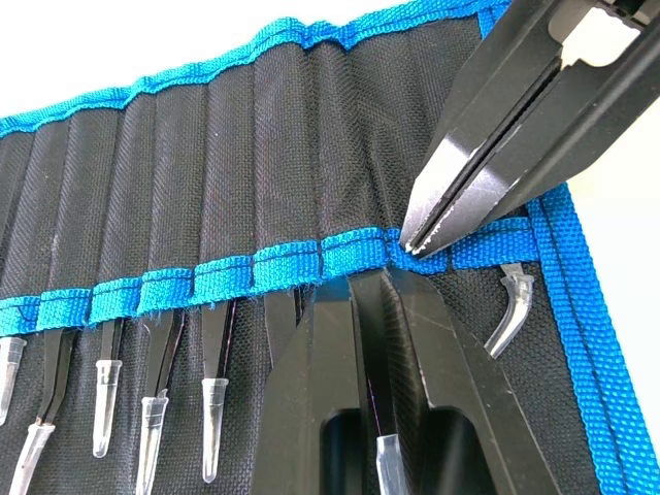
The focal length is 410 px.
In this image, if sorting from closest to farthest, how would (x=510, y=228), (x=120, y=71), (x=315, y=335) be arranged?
1. (x=315, y=335)
2. (x=510, y=228)
3. (x=120, y=71)

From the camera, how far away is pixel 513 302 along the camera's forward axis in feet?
0.32

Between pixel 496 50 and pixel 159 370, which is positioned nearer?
pixel 496 50

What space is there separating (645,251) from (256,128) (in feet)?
0.36

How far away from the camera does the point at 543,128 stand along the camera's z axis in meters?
0.08

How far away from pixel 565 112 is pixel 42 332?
15.2cm

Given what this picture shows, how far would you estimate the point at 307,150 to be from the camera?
0.12 meters

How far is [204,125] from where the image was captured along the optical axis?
0.14 metres

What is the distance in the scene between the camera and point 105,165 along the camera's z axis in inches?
5.58

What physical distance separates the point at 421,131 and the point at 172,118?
0.273 ft

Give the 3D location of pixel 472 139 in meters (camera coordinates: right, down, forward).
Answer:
(0.029, -0.022, 0.083)

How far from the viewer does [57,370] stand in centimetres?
11.9

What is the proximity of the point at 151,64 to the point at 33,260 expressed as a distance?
76 millimetres

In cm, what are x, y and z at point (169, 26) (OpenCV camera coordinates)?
(-5.5, -7.5, 13.7)

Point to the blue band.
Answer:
(288,263)

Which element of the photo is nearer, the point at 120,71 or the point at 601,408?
the point at 601,408

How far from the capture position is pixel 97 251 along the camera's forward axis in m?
0.13

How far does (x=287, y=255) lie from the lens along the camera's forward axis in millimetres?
108
